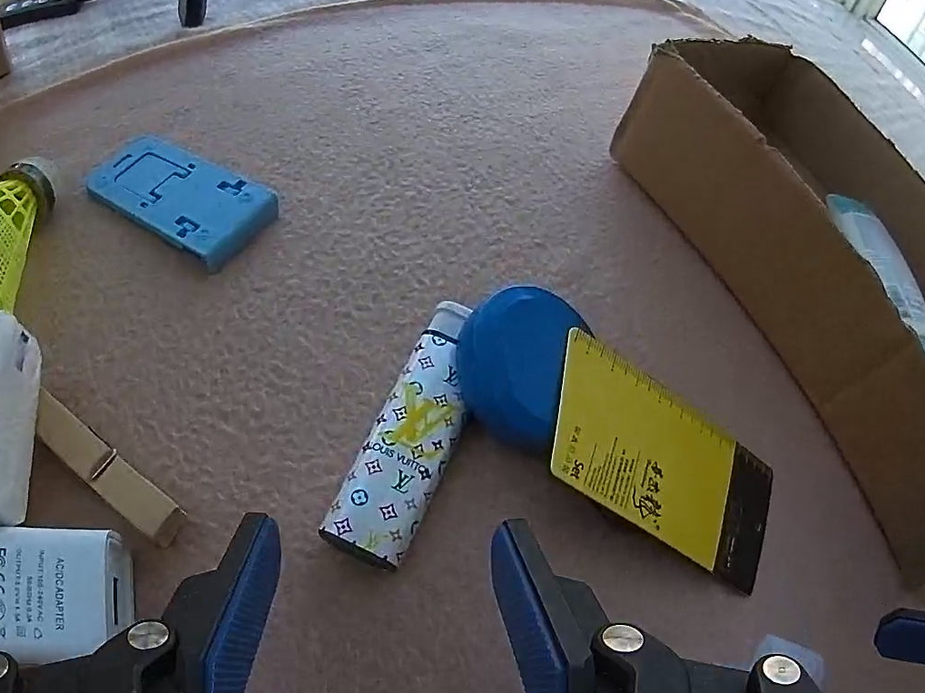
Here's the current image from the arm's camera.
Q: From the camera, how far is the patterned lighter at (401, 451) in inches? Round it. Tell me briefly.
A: Around 6 inches.
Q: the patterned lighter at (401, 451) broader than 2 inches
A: no
